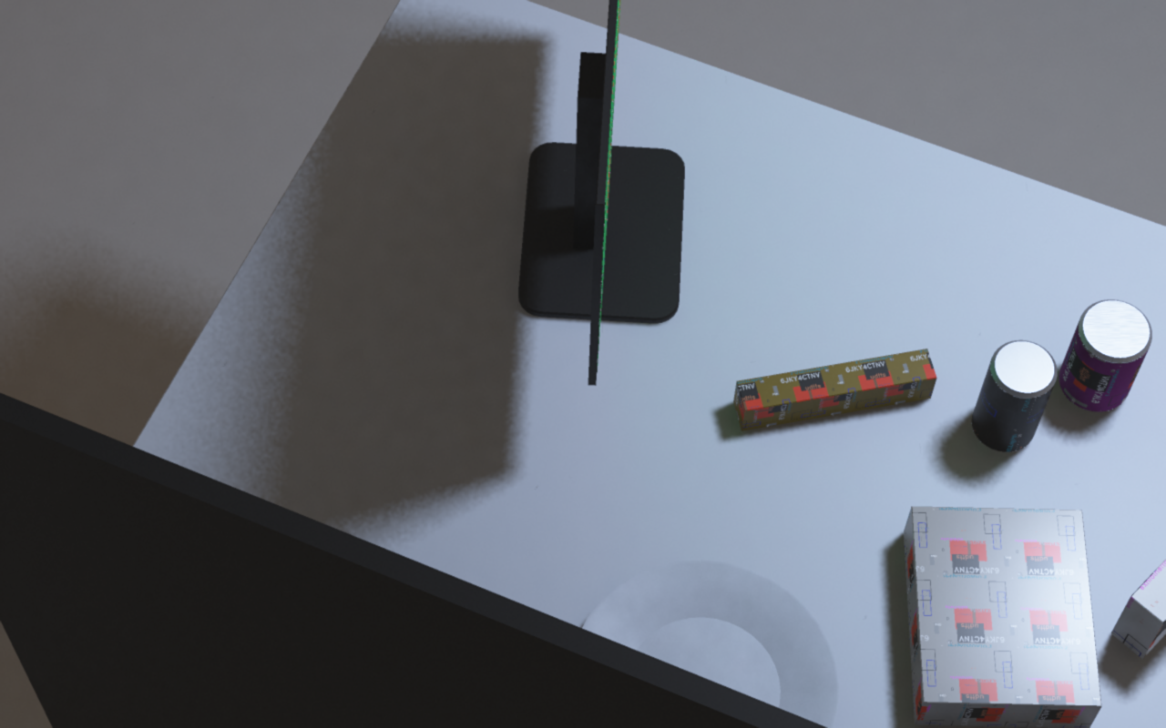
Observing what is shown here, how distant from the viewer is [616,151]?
2569mm

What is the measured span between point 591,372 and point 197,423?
0.426 metres

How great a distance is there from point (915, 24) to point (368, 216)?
1.457m

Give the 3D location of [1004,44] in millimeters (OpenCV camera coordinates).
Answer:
(662, -503, 3704)

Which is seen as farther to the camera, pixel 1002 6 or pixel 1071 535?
pixel 1002 6

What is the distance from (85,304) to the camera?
3435mm

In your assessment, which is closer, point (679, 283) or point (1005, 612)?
point (1005, 612)

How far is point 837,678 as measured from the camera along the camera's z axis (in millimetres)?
2258

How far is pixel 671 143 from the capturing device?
8.491ft

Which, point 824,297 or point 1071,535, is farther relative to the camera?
point 824,297

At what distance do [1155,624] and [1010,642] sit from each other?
0.450 feet

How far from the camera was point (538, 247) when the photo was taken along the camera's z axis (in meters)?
2.506

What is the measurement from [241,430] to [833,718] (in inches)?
26.14

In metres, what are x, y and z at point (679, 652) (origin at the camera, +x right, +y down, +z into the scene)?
(0.093, 0.280, 2.284)

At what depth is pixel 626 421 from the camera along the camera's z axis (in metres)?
2.414

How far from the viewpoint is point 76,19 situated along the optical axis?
12.119 ft

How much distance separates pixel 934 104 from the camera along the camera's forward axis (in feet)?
11.953
